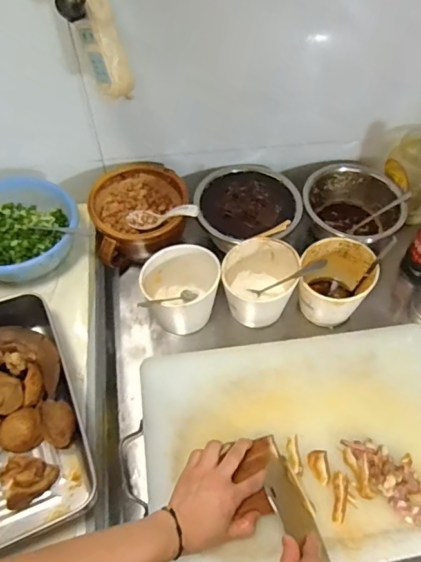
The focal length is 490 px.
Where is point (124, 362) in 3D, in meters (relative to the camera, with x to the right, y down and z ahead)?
(-0.122, 0.120, 0.713)

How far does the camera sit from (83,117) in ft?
2.533

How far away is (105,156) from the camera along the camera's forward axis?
2.683 ft

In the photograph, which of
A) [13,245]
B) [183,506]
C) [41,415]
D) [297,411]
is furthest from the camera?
[13,245]

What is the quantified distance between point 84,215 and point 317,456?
50.1 centimetres

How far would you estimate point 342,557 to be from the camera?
1.723ft

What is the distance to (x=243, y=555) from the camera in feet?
1.757

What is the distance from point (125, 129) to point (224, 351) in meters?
0.391

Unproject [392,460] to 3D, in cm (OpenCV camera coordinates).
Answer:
(23.6, 23.2, 59.3)

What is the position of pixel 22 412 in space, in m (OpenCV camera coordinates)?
(-0.217, 0.156, 0.584)

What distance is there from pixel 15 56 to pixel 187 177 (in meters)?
0.286

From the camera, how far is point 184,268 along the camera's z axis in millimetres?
776

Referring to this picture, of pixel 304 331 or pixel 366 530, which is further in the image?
pixel 304 331

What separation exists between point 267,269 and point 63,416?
37.5 cm

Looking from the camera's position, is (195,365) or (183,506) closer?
(183,506)

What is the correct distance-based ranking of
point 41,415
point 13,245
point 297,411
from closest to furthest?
point 41,415, point 297,411, point 13,245

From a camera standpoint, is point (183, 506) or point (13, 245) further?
point (13, 245)

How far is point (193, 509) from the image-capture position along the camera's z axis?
52.1 cm

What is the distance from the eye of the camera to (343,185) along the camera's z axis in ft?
2.836

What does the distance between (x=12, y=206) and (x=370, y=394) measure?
1.976 ft

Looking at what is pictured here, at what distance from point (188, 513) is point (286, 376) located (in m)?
0.241

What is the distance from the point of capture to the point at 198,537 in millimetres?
504

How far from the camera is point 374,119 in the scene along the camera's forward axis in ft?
2.748
